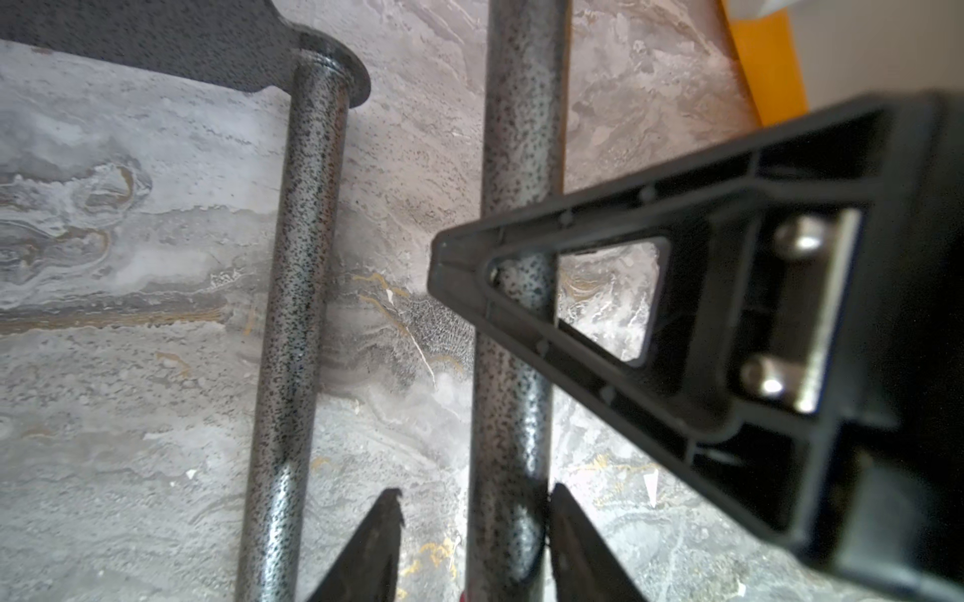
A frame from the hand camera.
the speckled grey shaft seen at column 319, row 91 side relative to gripper (left/right): Left.
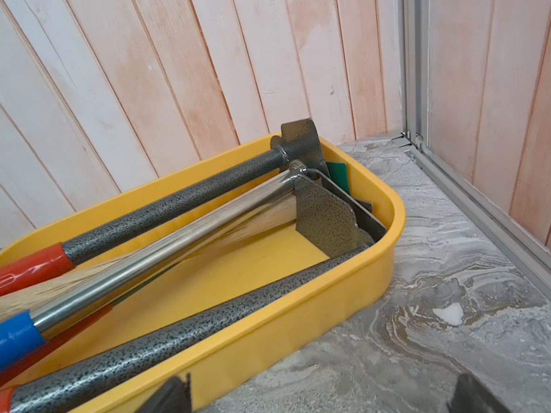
the red handle seen at column 48, row 263 side relative to gripper (left/right): Left.
